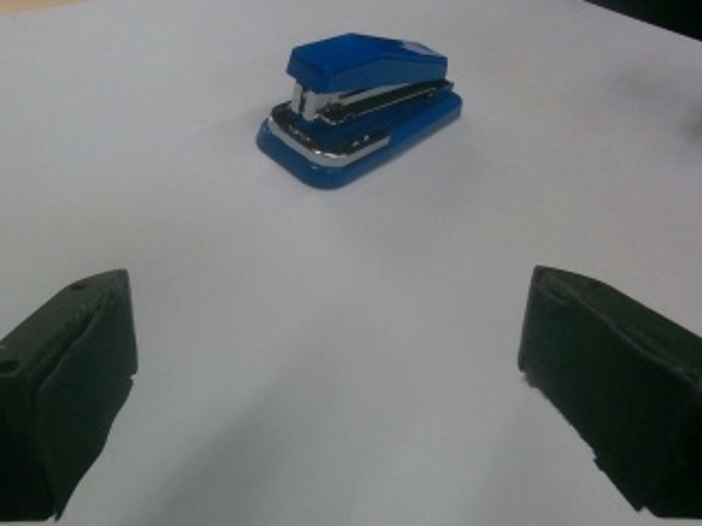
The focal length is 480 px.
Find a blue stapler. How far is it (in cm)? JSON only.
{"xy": [371, 99], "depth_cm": 25.1}
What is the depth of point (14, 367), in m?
0.064
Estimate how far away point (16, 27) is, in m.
0.313
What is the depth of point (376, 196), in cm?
23.9
